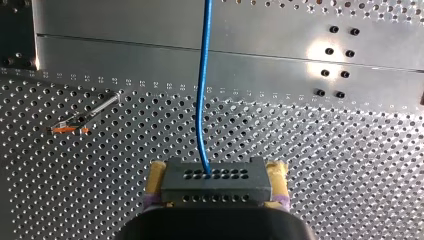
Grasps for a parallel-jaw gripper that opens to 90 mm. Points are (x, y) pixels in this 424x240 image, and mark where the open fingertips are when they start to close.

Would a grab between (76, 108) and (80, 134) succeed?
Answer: Yes

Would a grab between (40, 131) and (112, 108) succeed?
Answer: Yes

